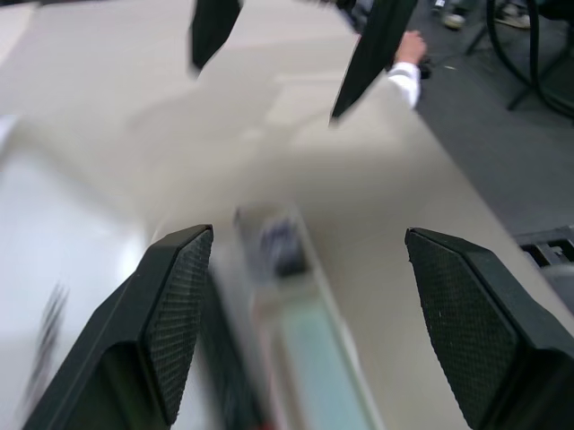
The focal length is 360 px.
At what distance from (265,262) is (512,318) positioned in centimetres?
14.7

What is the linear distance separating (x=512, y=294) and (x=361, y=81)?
98 mm

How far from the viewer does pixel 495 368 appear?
62mm

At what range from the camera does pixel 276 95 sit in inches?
12.59

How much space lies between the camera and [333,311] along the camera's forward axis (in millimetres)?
175

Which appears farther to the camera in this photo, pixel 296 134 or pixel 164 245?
pixel 296 134

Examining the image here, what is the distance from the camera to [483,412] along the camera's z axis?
6.6 centimetres

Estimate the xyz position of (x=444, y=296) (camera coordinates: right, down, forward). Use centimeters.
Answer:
(3.6, 1.8, 8.1)

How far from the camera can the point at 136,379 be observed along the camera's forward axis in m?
0.061

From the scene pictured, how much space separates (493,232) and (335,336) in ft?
0.431

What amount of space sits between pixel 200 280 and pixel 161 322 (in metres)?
0.029

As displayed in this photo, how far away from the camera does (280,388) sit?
0.506ft

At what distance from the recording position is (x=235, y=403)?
0.153 metres

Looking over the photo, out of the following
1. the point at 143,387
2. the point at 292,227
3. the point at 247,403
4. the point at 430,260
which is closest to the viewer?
the point at 143,387

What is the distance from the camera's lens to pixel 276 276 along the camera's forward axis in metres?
0.191

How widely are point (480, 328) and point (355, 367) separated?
98 millimetres

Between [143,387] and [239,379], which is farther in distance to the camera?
[239,379]

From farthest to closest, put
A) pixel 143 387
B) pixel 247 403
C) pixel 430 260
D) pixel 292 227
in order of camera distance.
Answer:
pixel 292 227, pixel 247 403, pixel 430 260, pixel 143 387

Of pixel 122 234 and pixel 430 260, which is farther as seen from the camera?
pixel 122 234

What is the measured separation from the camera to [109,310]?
0.205 ft

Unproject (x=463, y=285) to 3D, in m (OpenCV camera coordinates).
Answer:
(0.036, 0.014, 0.072)

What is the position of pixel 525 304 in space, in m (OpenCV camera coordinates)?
(0.043, 0.016, 0.063)
